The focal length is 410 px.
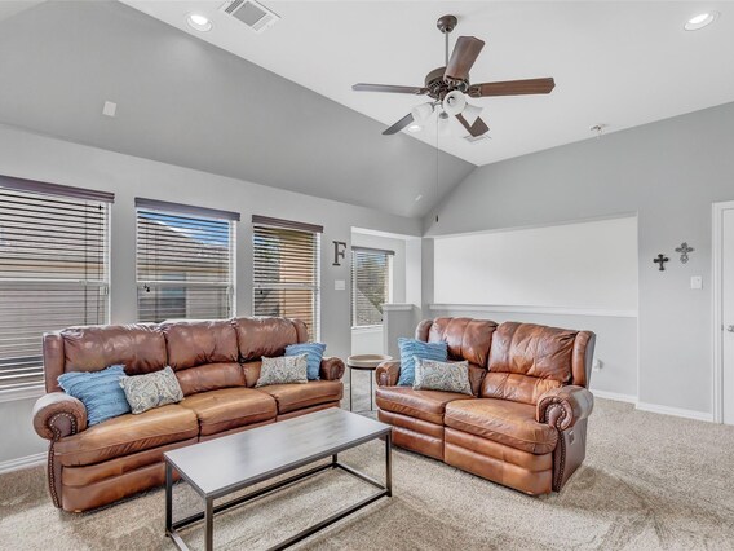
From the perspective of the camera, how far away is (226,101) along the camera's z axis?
357 centimetres

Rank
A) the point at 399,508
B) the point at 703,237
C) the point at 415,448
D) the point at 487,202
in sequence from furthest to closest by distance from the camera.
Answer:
the point at 487,202
the point at 703,237
the point at 415,448
the point at 399,508

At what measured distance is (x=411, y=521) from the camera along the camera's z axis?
234 centimetres

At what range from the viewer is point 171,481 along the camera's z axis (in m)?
2.18

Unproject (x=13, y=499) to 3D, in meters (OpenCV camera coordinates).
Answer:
(-2.25, 1.43, 2.61)

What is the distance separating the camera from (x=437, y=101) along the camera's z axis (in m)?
2.82

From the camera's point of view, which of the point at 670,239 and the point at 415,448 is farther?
the point at 670,239

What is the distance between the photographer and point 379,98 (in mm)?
3971

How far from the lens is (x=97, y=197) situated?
11.3 ft

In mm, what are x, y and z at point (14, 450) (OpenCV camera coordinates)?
(-2625, 1306, 3045)

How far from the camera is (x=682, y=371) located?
4.32m

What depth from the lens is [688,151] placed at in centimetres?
432

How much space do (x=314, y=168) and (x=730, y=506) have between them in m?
4.54

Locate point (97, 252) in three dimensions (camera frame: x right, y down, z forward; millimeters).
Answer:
(-2330, -195, 3531)

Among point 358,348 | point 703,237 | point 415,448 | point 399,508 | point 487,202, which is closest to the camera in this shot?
point 399,508

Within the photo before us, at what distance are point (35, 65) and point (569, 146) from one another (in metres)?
5.42

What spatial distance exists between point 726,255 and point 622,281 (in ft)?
4.51

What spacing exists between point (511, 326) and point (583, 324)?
2.41 meters

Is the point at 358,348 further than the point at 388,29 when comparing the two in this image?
Yes

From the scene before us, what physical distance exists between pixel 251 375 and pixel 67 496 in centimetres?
160

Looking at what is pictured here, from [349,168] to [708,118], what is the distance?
3.85 meters

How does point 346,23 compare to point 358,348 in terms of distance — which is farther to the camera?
point 358,348

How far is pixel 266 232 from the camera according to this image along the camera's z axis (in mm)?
4793
